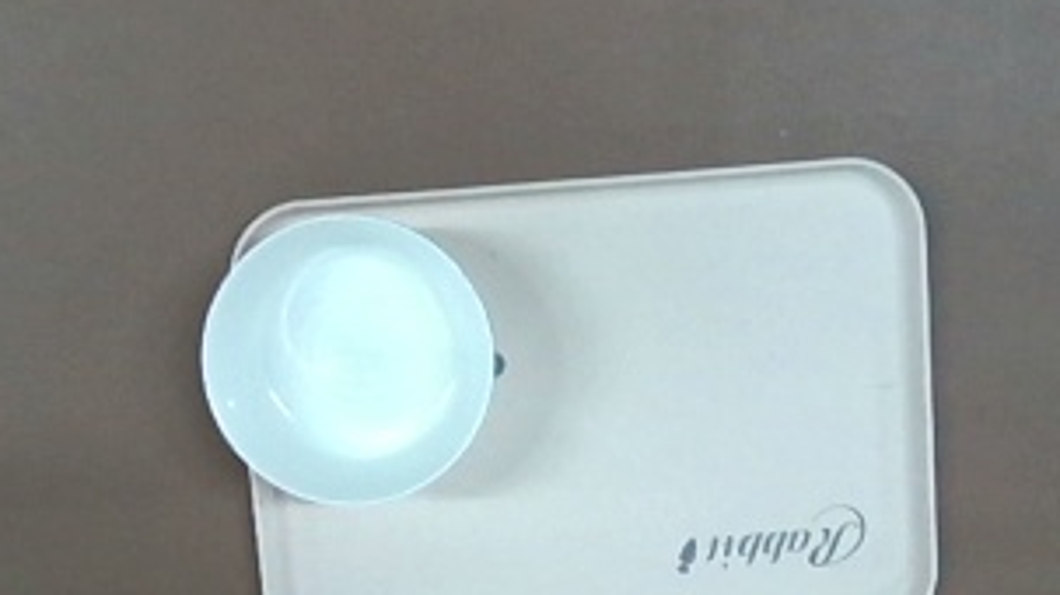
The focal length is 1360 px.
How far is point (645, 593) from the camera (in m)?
0.62
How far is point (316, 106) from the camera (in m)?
0.59
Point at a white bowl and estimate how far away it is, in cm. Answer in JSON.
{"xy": [344, 341], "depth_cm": 58.8}
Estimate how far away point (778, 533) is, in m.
0.62
